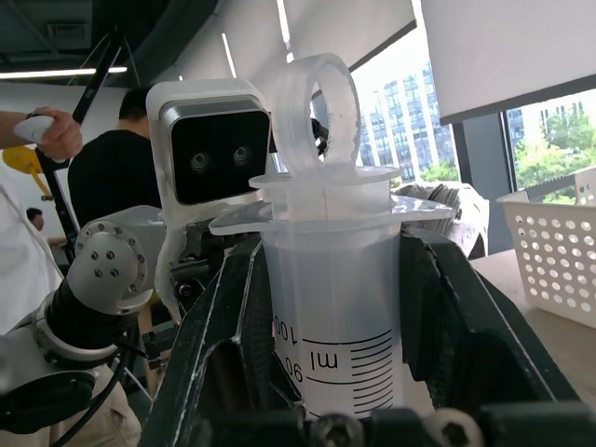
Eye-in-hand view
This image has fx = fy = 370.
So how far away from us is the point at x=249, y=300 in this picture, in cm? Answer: ~7.3 centimeters
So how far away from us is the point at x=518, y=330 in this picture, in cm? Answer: ~6.3 centimeters
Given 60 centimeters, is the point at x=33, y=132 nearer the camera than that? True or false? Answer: false
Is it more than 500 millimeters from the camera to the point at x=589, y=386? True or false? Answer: false
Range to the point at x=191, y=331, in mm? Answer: ~65 millimeters
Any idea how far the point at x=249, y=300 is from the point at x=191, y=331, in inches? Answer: ~0.5 inches
